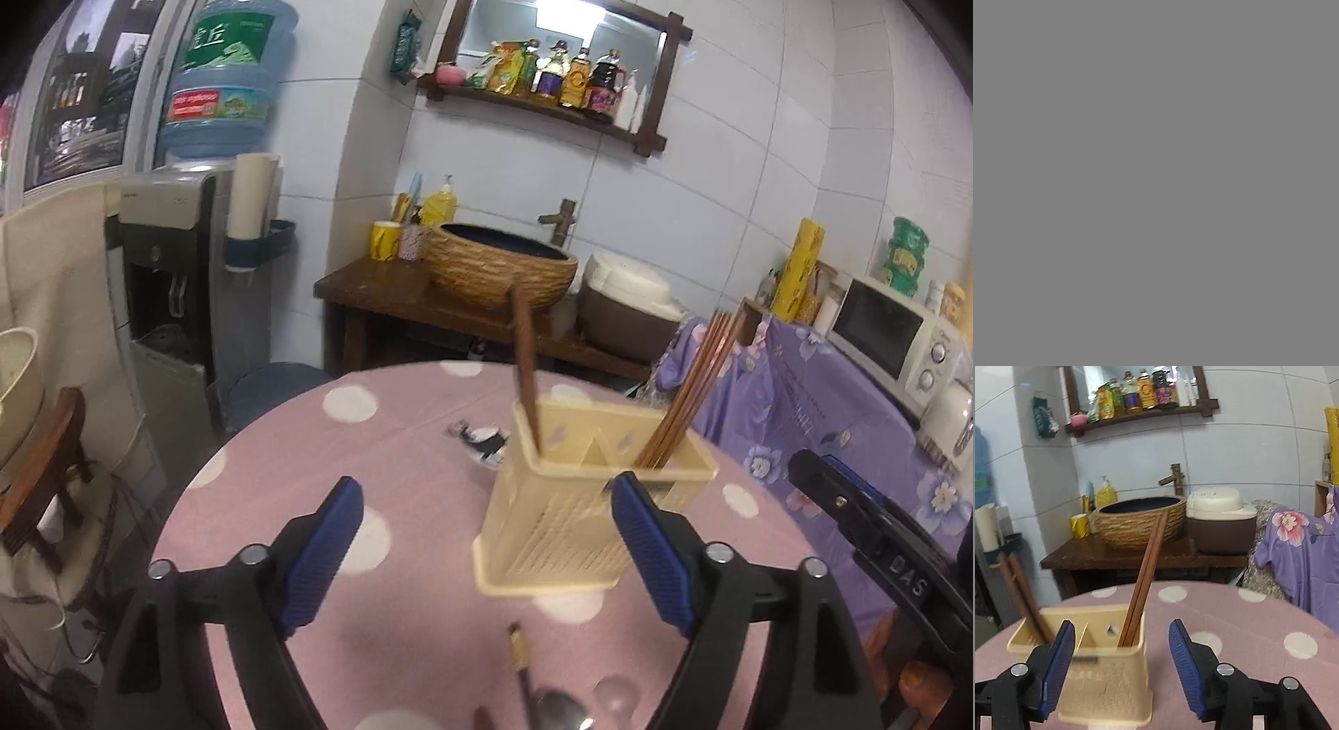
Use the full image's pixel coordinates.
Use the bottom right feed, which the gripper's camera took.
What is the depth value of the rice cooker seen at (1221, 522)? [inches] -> 26.1 inches from the camera.
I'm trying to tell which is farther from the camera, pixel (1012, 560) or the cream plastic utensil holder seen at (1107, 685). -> It would be pixel (1012, 560).
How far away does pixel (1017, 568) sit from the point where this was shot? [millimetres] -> It's about 241 millimetres away.
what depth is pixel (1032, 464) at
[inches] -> The camera is 32.9 inches from pixel (1032, 464).
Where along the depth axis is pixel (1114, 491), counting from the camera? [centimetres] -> Roughly 117.1 centimetres from the viewpoint.
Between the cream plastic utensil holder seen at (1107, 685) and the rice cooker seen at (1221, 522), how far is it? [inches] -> Somewhere around 22.1 inches.
